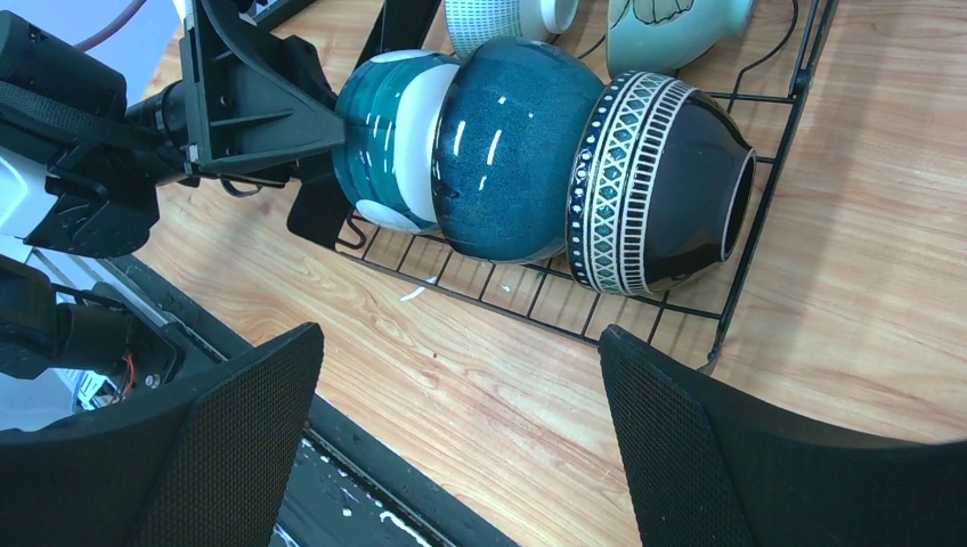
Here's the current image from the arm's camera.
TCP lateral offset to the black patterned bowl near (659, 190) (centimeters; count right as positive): +7.8
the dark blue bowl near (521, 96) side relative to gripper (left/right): right
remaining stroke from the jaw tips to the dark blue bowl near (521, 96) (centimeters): 11.6
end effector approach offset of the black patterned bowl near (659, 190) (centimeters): 7.0
